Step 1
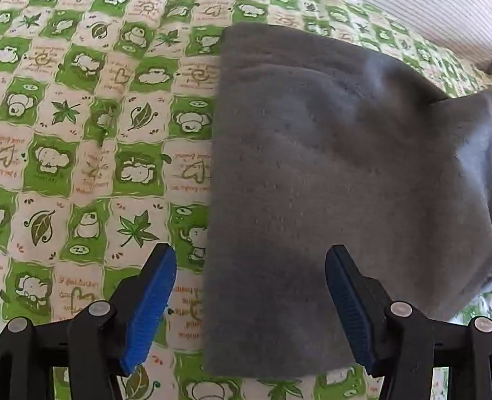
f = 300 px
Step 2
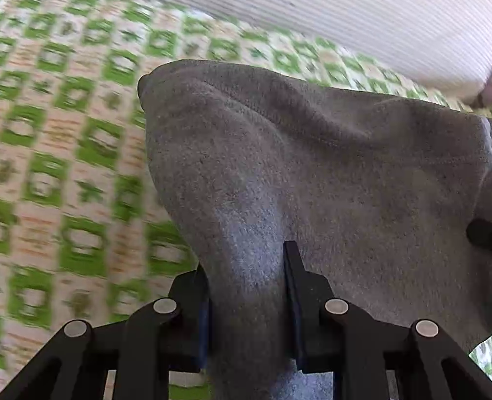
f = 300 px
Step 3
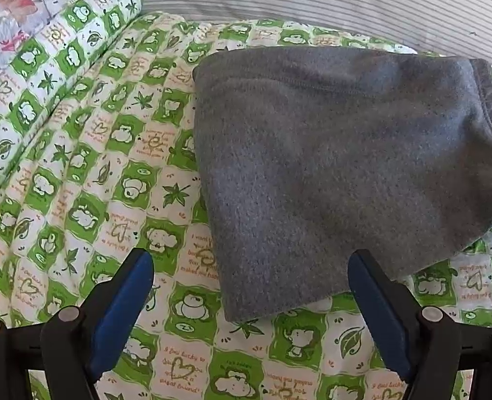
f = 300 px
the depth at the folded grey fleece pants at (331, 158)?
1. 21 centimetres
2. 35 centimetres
1
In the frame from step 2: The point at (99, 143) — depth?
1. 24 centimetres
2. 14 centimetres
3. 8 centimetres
1
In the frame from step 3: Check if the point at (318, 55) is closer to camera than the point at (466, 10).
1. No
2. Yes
2
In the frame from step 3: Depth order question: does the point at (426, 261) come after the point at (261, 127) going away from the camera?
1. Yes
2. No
2
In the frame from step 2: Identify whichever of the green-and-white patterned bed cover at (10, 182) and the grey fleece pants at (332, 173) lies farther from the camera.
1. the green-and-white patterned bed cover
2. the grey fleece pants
1
